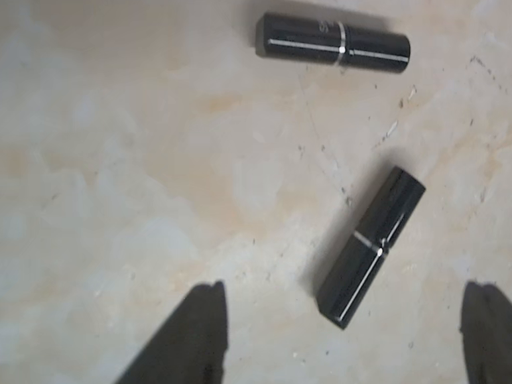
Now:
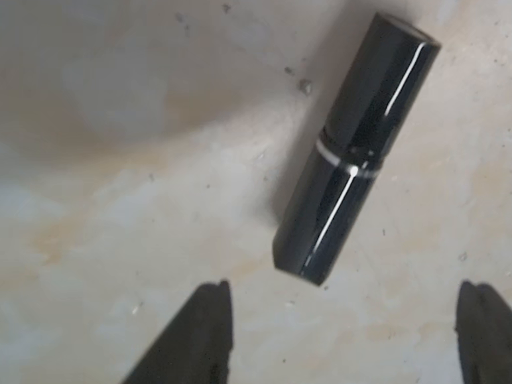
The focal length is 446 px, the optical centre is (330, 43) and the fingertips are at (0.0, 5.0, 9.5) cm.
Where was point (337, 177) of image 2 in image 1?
[368, 254]
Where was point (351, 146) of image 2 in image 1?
[376, 237]
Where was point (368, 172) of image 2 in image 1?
[384, 255]
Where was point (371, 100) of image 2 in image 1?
[389, 211]
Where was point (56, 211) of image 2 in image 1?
[192, 254]
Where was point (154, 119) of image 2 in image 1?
[268, 203]
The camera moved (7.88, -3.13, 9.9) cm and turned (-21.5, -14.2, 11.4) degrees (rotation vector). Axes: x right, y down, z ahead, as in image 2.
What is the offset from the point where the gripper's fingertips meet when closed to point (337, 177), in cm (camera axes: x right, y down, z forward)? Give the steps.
In image 1: (368, 254)
Lens distortion: small
Corrected for the turn = (368, 254) rotated by (21.5, 14.2, -11.4) degrees = (500, 58)
Shift in x = 500 − 337 = 163 px
Pixels from centre = 500 − 330 = 170 px
Depth = (focal length × move right − pixels from centre × move ahead) ÷ shift = (446 × 7.88 − 170 × 9.9) ÷ 163 = (3514.48 − 1683) ÷ 163 = 1831.48 ÷ 163 = 11.2 cm
Right of the camera ≈ 0.2 cm
Down from the camera ≈ 3.1 cm
From the fingertips = (right, down, depth) − fingertips = (0.2, 3.1, 11.2) − (0.0, 5.0, 9.5) = (0.2, -1.9, 1.7) cm
Between the fingers? no
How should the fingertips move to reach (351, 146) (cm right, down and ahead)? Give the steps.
In image 1: (376, 237)
Lens distortion: small
Corrected for the turn = (376, 237) rotated by (21.5, 14.2, -11.4) degrees = (506, 42)
Shift in x = 506 − 351 = 155 px
Pixels from centre = 506 − 330 = 176 px
Depth = (focal length × move right − pixels from centre × move ahead) ÷ shift = (446 × 7.88 − 176 × 9.9) ÷ 155 = (3514.48 − 1742.4) ÷ 155 = 1772.08 ÷ 155 = 11.4 cm
Right of the camera = (x − centre x) × depth ÷ focal length = (351 − 330) × 11.4 ÷ 446 = 0.5 cm
Down from the camera = (y − centre y) × depth ÷ focal length = (146 − 43) × 11.4 ÷ 446 = 2.6 cm
From the fingertips = (right, down, depth) − fingertips = (0.5, 2.6, 11.4) − (0.0, 5.0, 9.5) = (0.5, -2.4, 1.9) cm
Between the fingers? no
